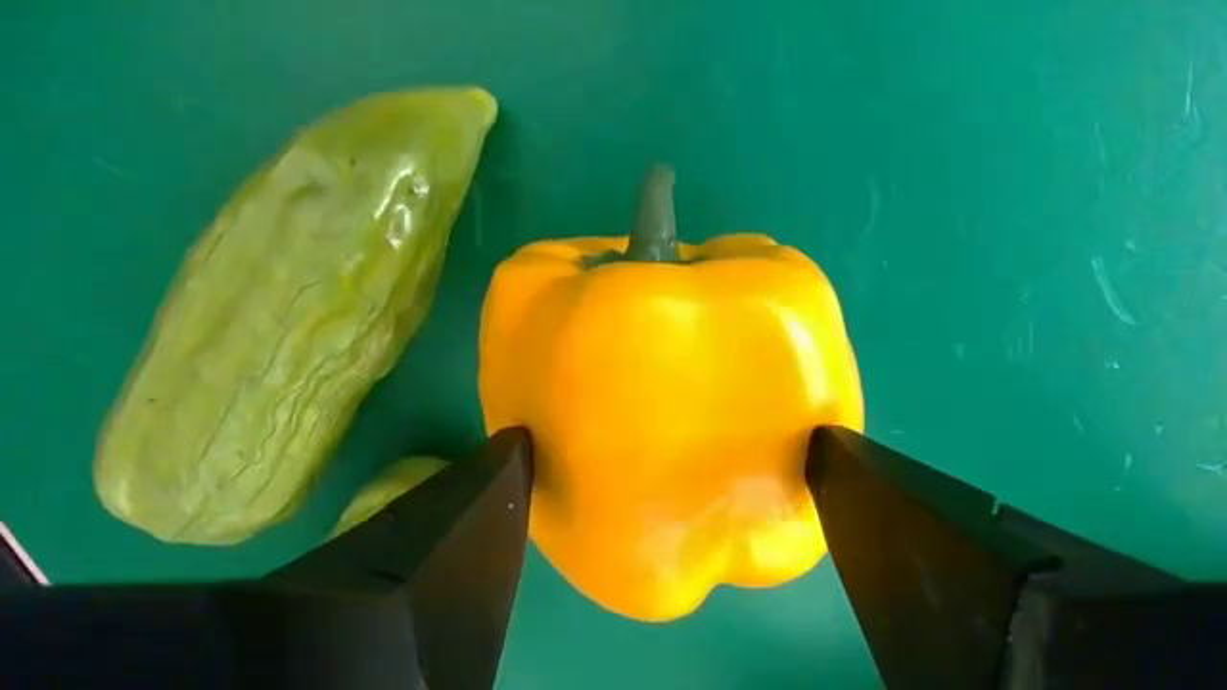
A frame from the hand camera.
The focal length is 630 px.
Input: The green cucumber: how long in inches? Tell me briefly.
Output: I'd put the green cucumber at 4.2 inches.
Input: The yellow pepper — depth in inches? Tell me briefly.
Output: The yellow pepper sits about 3.9 inches away.
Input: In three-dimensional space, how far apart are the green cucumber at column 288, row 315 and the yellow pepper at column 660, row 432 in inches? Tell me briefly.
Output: It comes to 2.9 inches.
